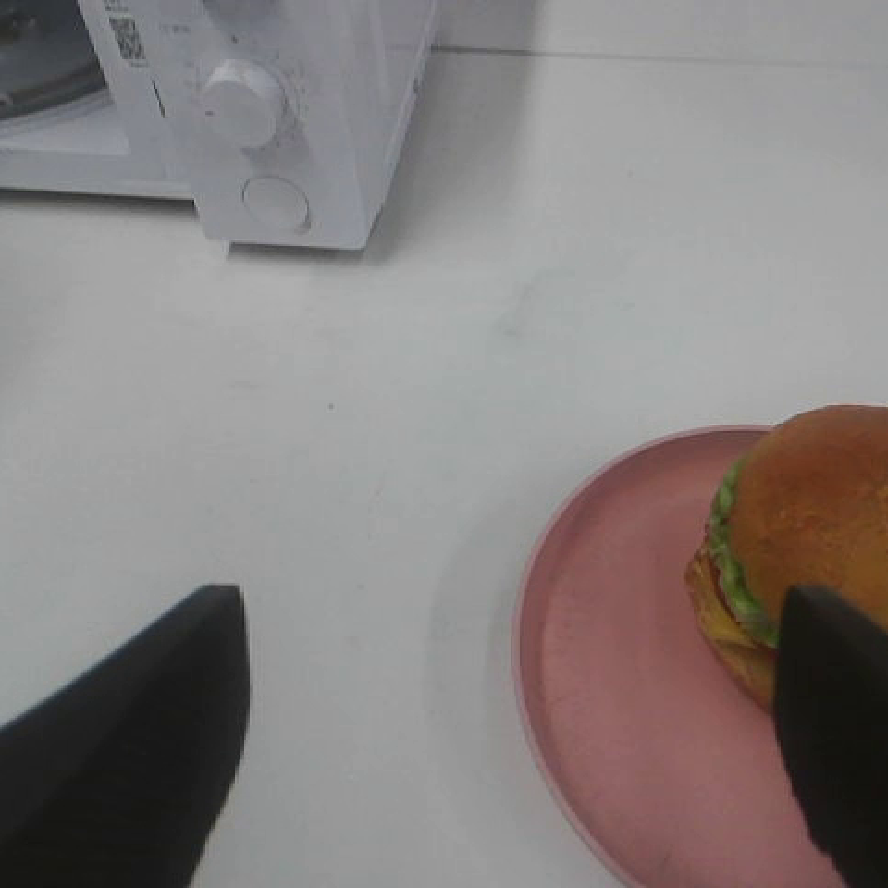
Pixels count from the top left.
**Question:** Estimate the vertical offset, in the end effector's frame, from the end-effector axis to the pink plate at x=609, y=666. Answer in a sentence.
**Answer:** Aligning the fingers with the pink plate at x=609, y=666, as seen in the wrist camera, takes a vertical move of 0.155 m down.

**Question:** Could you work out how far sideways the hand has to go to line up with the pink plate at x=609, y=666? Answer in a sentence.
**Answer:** In the left-right direction, the pink plate at x=609, y=666 is displaced from the claw by 0.041 m right.

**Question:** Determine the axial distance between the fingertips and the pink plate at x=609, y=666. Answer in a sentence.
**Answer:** The fingertips would draw level with the pink plate at x=609, y=666 after a forward move of 0.205 m.

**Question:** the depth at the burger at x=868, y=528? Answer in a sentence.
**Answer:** Along the camera's viewing axis, the burger at x=868, y=528 is 0.284 m out.

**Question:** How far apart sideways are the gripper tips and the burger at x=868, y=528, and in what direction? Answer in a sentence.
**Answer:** Lining my fingers up with the burger at x=868, y=528 takes a sideways move of 0.111 m right.

